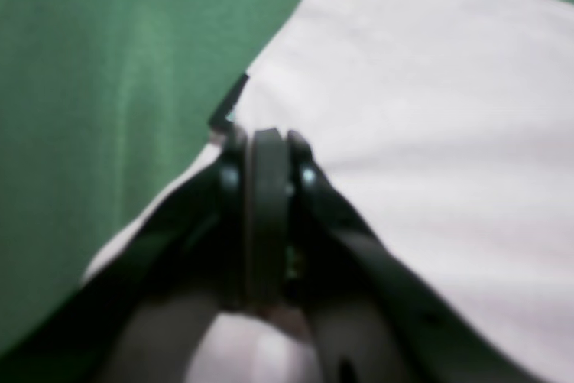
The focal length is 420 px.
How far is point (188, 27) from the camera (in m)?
0.131
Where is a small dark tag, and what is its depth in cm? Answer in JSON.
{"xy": [228, 104], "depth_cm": 11.9}
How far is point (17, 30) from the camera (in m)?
0.142
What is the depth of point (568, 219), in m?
0.094
